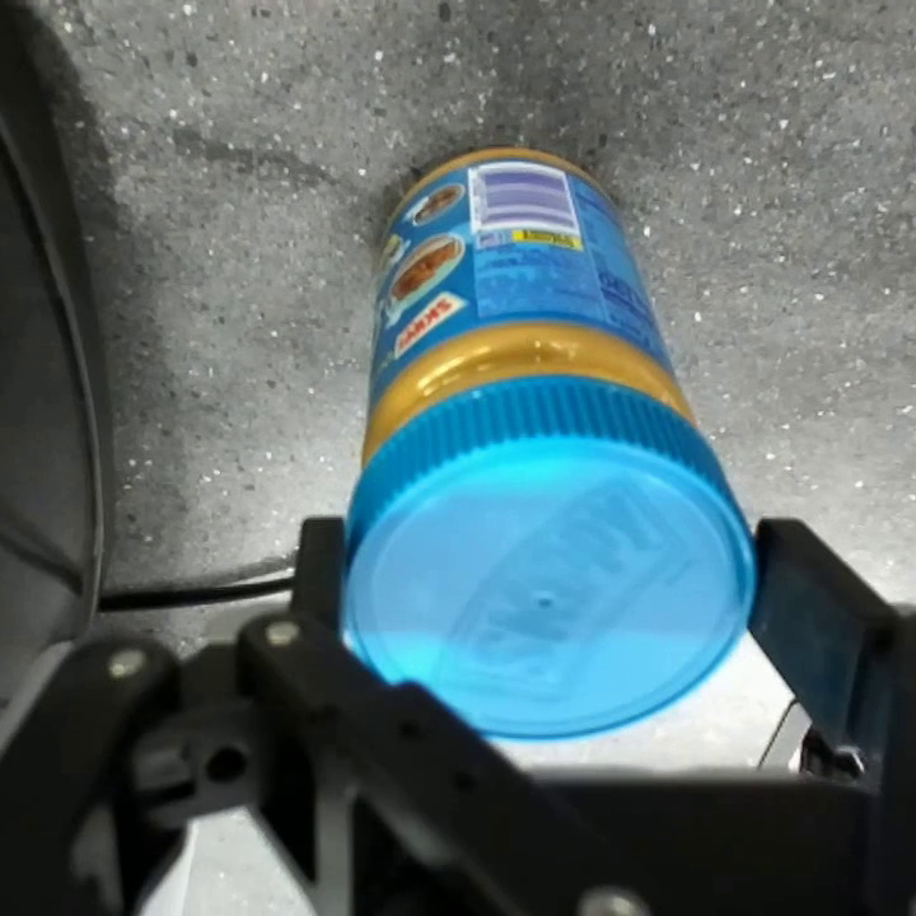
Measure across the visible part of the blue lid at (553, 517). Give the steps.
Actual span: about 6.7 cm
Endpoints: (541, 737), (561, 377)
Apparent span = sqrt((561 - 541)^2 + (737 - 377)^2) = 361 px
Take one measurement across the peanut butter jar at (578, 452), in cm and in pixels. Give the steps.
Actual span: about 6.8 cm
Endpoints: (367, 424), (723, 472)
Apparent span = sqrt((723 - 367)^2 + (472 - 424)^2) = 359 px
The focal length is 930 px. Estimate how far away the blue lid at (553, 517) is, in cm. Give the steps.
Distance = focal length * actual span / apparent span = 930 * 6.7 / 361 = 17.3 cm
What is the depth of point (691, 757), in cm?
45.7
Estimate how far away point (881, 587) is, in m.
0.379
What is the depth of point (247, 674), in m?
0.116
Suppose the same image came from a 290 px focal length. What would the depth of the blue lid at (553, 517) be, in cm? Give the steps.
Distance = focal length * actual span / apparent span = 290 * 6.7 / 361 = 5.4 cm
